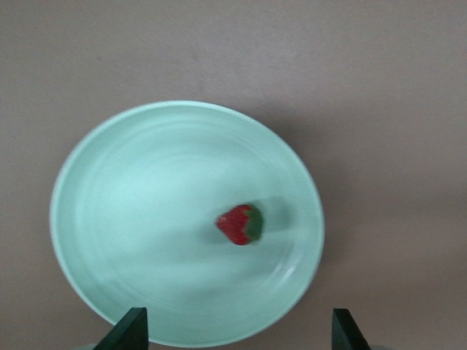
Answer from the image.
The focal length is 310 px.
The hand-frame displacement from the fingertips to the plate at (130, 218) is 0.093 m to the left, 0.038 m up and 0.086 m forward.
